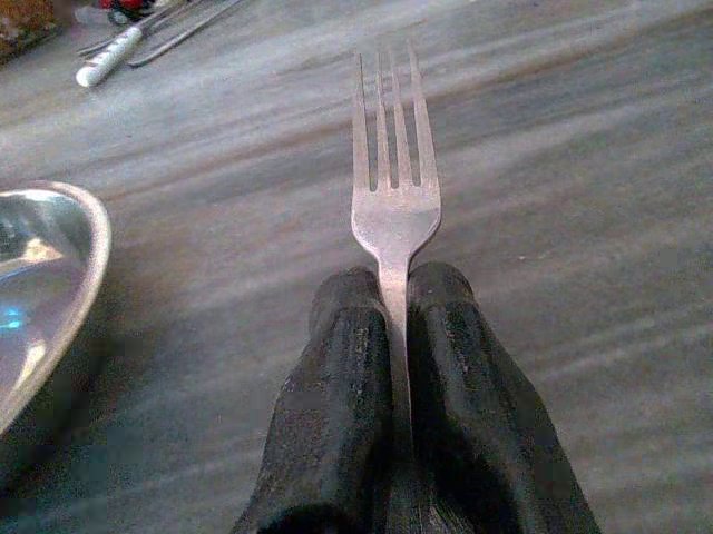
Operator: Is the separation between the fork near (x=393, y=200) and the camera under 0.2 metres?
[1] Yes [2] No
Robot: 1
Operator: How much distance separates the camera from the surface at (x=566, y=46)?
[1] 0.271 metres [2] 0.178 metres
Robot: 2
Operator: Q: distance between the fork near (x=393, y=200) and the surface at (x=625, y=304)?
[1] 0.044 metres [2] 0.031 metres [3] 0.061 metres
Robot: 3
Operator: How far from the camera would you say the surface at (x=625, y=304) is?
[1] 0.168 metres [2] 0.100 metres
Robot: 2
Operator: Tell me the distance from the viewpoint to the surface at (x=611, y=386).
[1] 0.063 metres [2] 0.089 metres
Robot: 2
